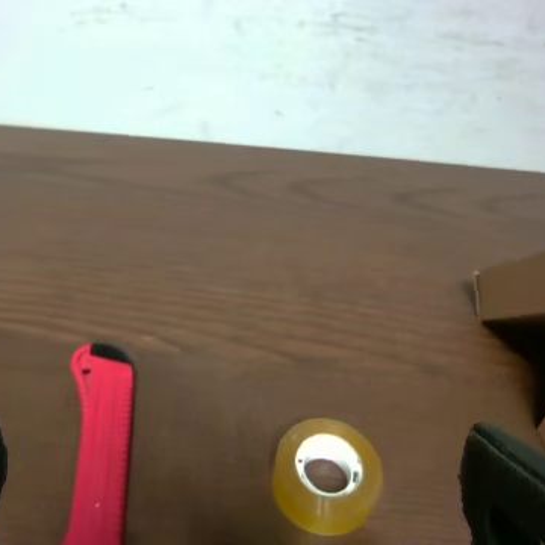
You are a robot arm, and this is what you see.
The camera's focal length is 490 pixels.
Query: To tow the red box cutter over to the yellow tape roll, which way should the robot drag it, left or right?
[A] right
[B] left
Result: [A] right
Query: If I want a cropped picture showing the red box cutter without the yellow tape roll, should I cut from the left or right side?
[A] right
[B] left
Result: [A] right
